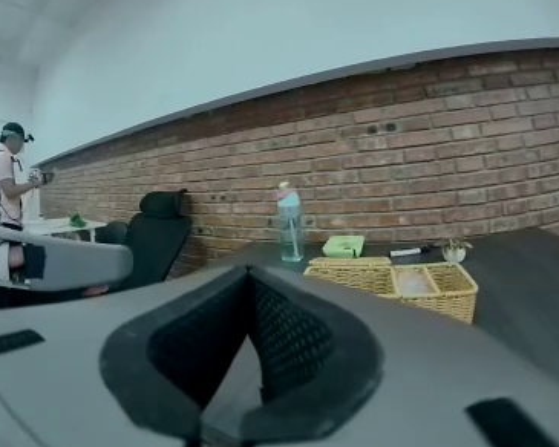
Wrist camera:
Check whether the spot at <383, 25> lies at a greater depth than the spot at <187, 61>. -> Nope
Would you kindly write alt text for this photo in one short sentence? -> A wide-angle view of a dark tabletop with a bottle and a woven basket in front of a brick wall.
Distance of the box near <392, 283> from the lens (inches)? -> 15.9 inches
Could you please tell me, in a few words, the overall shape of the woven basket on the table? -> Roughly rectangular
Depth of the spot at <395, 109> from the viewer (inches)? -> 30.6 inches
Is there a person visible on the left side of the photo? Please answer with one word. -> Yes
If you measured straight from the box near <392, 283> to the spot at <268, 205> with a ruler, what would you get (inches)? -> 28.8 inches
